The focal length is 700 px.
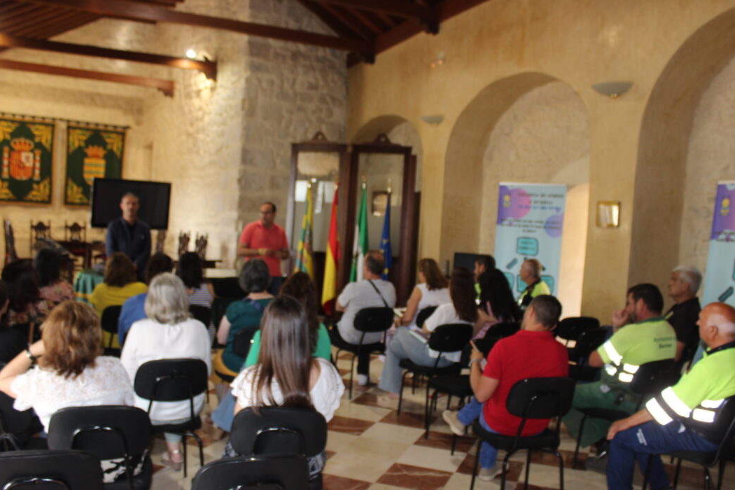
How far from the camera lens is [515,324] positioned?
471cm

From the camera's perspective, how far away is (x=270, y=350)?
2588 millimetres

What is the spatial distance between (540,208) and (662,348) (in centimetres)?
364

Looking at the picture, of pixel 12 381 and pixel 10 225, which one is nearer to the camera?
pixel 12 381

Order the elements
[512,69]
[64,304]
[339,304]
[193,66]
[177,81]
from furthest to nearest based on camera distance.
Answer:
[177,81] → [193,66] → [512,69] → [339,304] → [64,304]

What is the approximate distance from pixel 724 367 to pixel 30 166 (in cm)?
1374

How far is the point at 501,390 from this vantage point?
3336mm

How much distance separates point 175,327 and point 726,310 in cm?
256

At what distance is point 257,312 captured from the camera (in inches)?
157

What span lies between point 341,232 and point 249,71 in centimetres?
302

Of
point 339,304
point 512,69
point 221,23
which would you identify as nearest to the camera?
point 339,304

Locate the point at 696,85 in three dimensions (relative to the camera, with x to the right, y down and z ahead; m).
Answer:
(2.70, -1.31, 5.81)

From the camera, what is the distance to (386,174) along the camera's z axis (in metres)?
8.54

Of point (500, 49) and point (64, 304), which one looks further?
point (500, 49)

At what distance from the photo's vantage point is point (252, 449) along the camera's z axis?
2488mm

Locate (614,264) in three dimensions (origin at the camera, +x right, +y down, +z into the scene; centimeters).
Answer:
(208, 16, 592)

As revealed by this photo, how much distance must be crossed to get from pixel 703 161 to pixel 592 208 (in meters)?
0.97

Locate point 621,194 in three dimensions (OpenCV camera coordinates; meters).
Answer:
(2.12, -0.42, 5.88)

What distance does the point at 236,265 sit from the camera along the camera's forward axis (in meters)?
10.1

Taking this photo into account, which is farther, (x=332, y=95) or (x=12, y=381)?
(x=332, y=95)

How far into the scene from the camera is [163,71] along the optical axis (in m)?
13.2

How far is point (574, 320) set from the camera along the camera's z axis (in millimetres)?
5102

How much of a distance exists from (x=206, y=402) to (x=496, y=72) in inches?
181
